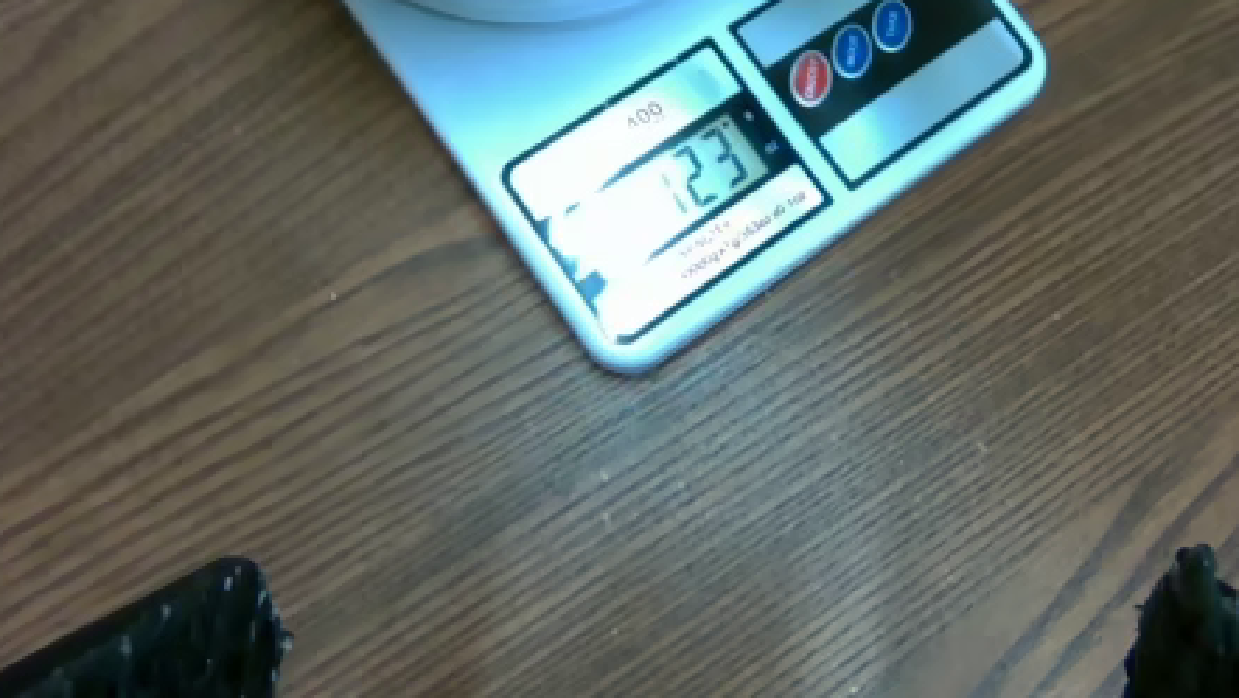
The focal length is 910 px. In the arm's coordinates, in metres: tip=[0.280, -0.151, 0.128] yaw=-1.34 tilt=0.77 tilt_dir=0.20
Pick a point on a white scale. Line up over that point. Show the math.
White scale: pixel (693, 91)
Going straight down, the gripper lands at: (704, 598)
Error right in the picture ≈ -0.005 m
Error up in the picture ≈ 0.128 m
Picture right, in the arm's axes = (cos(yaw), sin(yaw)) = (cos(-1.34), sin(-1.34)) = (0.229, -0.973)
Picture up, in the arm's axes = (-sin(yaw), cos(yaw)) = (0.973, 0.229)
Move = error right × picture right + error up × picture up = -0.005 × (0.229, -0.973) + 0.128 × (0.973, 0.229) = (0.123, 0.034) m
New position = tip + move = (0.280, -0.151) + (0.123, 0.034) = (0.403, -0.117) m
Length of the move = √(0.123² + 0.034²) = 0.128 m
Already lined up (within 0.02 m)? 0.128 ≥ 0.02, so no
